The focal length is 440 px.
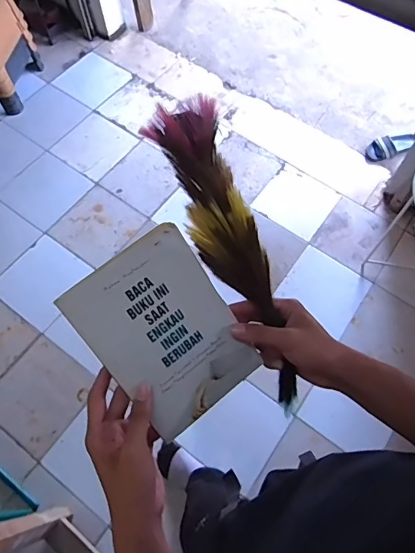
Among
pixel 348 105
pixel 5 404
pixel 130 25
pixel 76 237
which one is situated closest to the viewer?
pixel 5 404

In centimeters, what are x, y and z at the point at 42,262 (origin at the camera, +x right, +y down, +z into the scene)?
(-63.3, -5.9, 171.3)

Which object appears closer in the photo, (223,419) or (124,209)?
(124,209)

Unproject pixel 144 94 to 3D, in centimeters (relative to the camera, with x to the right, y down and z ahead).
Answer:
(-29.8, -85.7, 201.2)

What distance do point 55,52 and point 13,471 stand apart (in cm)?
185.3

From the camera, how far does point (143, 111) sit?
1974mm

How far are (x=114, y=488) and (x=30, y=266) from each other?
142.2 cm

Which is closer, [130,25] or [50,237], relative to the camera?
[50,237]

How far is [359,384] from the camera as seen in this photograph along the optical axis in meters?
0.47

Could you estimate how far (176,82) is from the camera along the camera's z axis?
202.7 centimetres

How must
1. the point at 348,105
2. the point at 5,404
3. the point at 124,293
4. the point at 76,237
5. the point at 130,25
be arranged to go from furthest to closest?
1. the point at 130,25
2. the point at 348,105
3. the point at 76,237
4. the point at 5,404
5. the point at 124,293

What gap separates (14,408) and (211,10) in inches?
82.37

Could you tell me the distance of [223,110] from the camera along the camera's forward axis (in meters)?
1.95

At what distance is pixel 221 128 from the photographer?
6.283 ft

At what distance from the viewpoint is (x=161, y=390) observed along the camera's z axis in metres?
0.47

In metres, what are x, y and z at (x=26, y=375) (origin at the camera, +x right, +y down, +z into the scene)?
(-0.613, 0.333, 1.552)

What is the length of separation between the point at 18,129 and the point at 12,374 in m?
1.05

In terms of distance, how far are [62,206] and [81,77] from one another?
715mm

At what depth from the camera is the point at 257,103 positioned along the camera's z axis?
1964 mm

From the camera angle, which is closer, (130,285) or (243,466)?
(130,285)

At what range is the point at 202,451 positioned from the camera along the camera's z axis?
197.2 cm

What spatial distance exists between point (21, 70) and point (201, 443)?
185.0 centimetres

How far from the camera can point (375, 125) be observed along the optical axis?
1.87 metres
